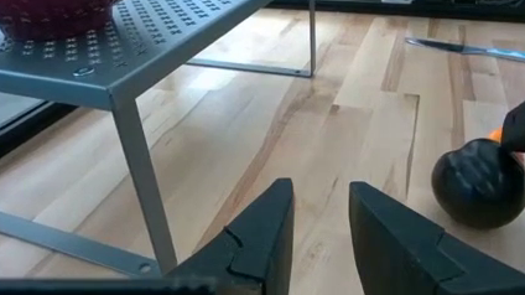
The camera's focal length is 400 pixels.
the dark ball breadth:
0.055m
